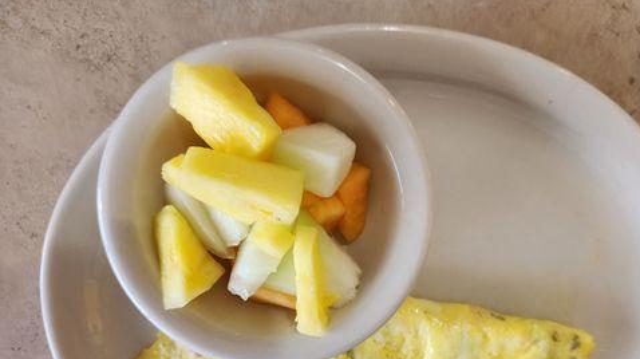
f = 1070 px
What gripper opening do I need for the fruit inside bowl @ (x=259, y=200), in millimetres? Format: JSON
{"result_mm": 80}
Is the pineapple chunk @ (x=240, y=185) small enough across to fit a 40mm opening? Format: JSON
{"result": true}
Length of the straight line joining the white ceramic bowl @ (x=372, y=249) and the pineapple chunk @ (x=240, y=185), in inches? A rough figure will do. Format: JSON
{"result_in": 3}
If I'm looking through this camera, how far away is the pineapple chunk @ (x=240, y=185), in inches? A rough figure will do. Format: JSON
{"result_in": 15}
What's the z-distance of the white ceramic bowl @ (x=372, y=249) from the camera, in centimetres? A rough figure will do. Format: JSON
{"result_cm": 42}
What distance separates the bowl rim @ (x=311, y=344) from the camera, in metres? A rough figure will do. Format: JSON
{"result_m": 0.41}
